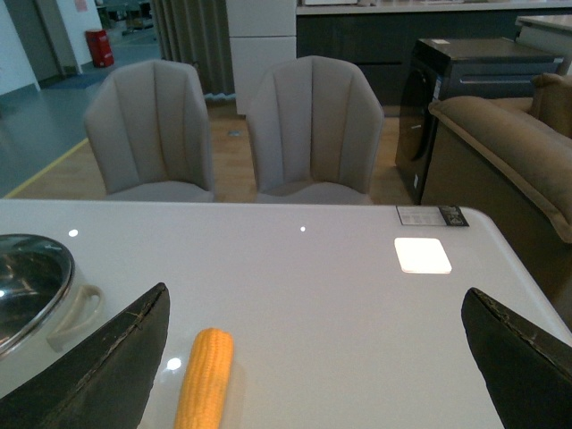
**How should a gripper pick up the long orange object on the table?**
Grip it gently across its narrow sides.

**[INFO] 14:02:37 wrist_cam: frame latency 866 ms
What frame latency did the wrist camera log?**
866 ms

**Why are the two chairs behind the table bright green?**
They aren't green; they're grey.

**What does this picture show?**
A pale table with a long orange object, a dark round-topped item at the left and a small white square on it, with two chairs and a brown couch beyond, seen between dark gripper fingers.

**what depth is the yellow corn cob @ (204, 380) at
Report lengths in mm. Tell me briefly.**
From the lens, the yellow corn cob @ (204, 380) is about 388 mm away.

